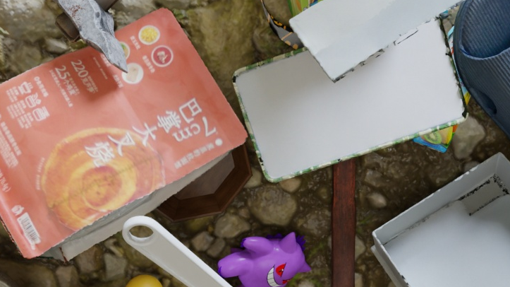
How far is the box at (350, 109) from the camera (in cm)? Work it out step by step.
Edges: (247, 129), (453, 62)
Physical size ≈ 20.6 cm
Apparent size = sqrt((453 - 247)^2 + (129 - 62)^2) = 217 px
Focal length ≈ 650 px
Depth = focal length * physical size / apparent size = 650 * 20.6 / 217 = 61.7 cm
